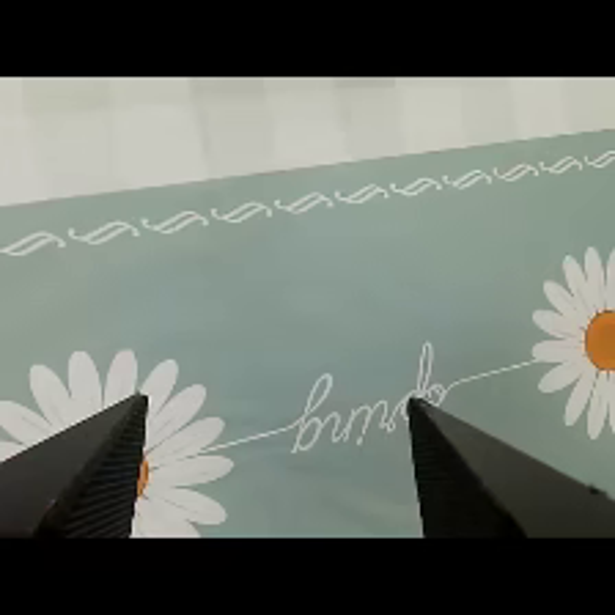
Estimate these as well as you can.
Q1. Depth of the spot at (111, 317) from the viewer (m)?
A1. 0.314 m

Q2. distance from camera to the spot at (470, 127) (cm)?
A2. 38.8 cm

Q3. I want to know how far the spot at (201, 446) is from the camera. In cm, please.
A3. 32.8 cm

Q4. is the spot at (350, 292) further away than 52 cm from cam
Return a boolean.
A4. False

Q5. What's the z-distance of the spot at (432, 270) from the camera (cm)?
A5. 37.7 cm

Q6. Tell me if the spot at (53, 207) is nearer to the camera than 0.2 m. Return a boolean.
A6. False

